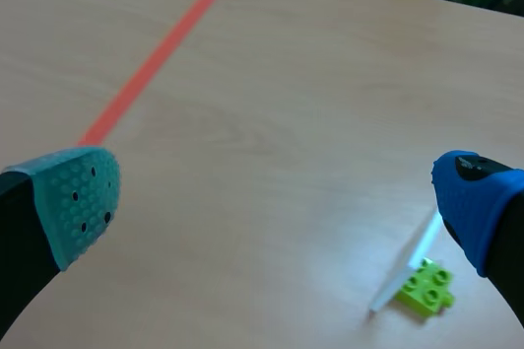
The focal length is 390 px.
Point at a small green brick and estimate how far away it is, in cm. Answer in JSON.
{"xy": [425, 294], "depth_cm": 26.7}
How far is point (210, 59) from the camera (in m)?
0.422
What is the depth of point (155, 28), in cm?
45.4
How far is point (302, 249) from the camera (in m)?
0.304
